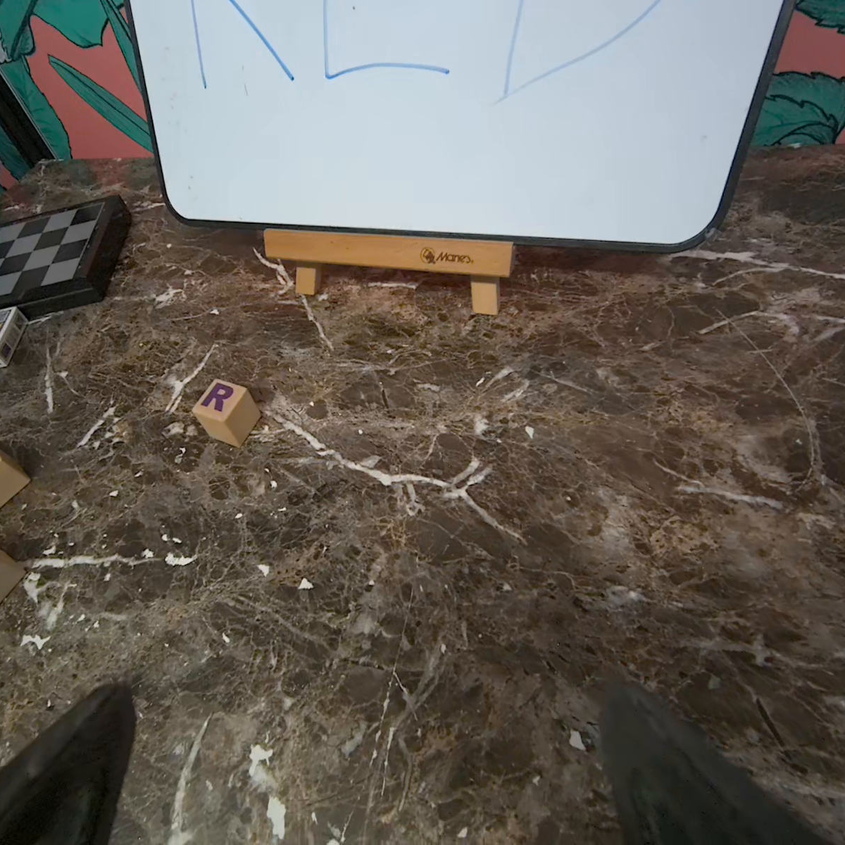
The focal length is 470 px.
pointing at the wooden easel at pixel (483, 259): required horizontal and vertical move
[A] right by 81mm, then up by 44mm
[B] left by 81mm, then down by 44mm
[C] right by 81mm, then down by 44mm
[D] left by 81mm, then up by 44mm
[A] right by 81mm, then up by 44mm
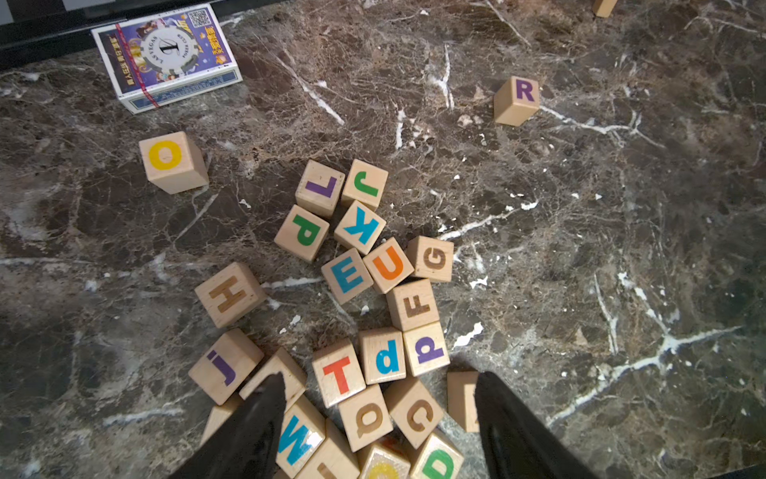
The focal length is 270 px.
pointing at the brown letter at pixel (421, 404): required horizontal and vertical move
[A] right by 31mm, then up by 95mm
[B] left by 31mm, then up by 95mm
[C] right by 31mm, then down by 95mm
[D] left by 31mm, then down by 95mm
[C] right by 31mm, then down by 95mm
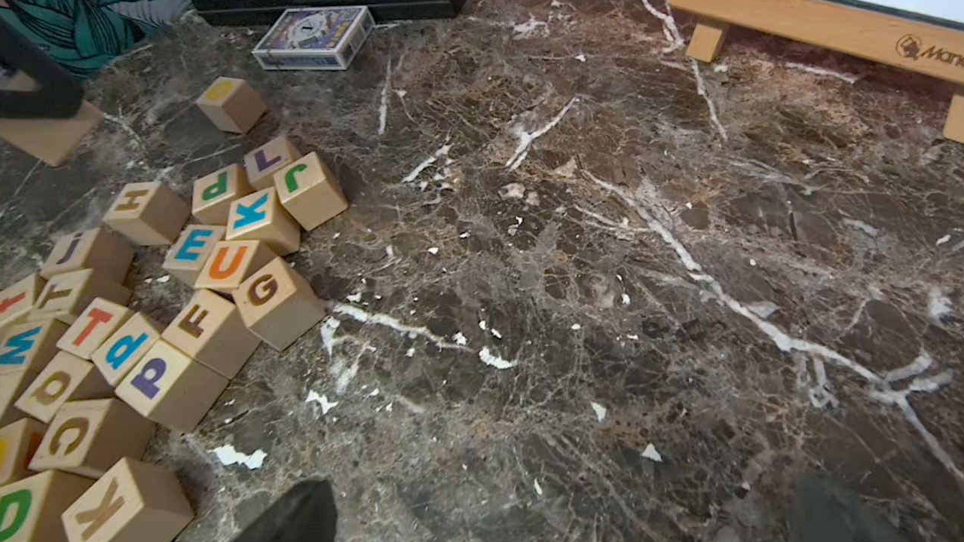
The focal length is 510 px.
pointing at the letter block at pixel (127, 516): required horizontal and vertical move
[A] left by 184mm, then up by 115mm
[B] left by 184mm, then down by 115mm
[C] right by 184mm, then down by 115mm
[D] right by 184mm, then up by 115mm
[B] left by 184mm, then down by 115mm
